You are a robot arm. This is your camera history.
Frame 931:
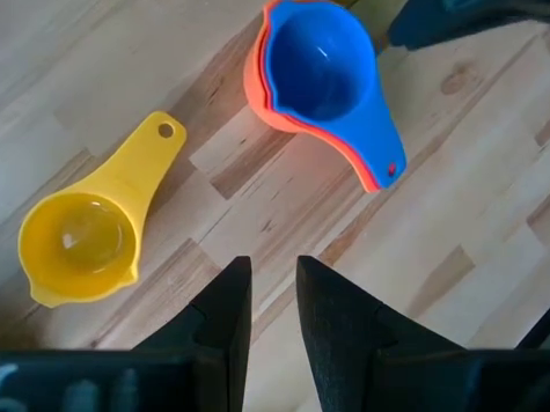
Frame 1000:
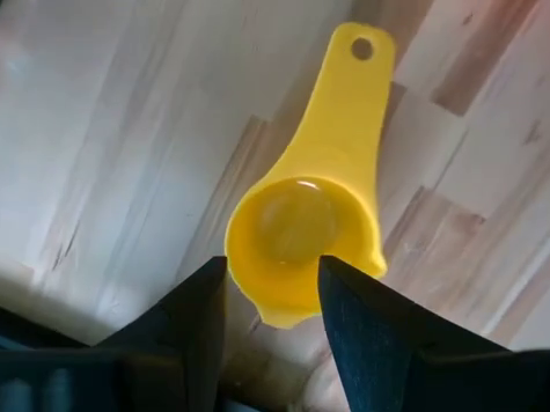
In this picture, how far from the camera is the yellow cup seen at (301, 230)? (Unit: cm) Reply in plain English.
The estimated depth of the yellow cup seen at (301, 230) from the camera is 21.0 cm.
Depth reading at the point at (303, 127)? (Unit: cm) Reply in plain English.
Relative to the camera, the point at (303, 127) sits at a depth of 16.4 cm.
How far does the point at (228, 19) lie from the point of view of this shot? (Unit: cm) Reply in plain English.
In camera coordinates, the point at (228, 19) has a depth of 18.6 cm.
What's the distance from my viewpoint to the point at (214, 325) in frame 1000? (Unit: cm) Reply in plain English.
The camera is separated from the point at (214, 325) in frame 1000 by 7.9 cm.
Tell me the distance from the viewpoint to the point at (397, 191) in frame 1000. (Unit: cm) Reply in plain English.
Relative to the camera, the point at (397, 191) in frame 1000 sits at a depth of 21.3 cm.
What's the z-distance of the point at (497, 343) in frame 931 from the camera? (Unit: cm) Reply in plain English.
From the lens, the point at (497, 343) in frame 931 is about 39.1 cm away.
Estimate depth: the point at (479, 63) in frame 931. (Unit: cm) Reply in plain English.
The point at (479, 63) in frame 931 lies at roughly 35.6 cm from the camera.
